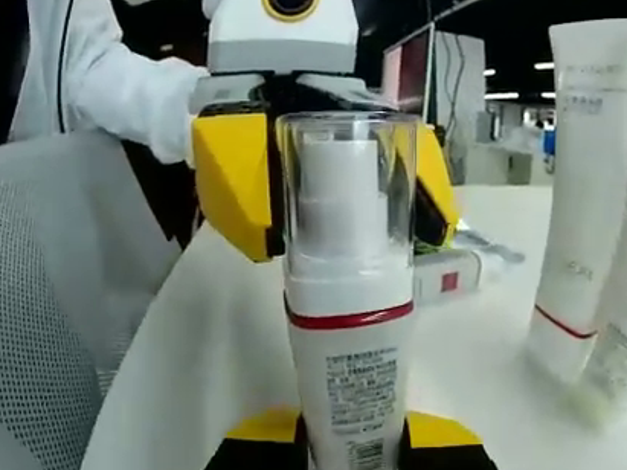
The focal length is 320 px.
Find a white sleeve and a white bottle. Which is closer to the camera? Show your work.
White sleeve: pixel (121, 92), depth ≈ 22.6 cm
White bottle: pixel (348, 164), depth ≈ 5.8 cm
Compare the depths: 5.8 < 22.6
Closer to the camera: white bottle
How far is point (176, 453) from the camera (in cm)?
10.9
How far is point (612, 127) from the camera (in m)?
0.097
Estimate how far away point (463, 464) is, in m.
0.070
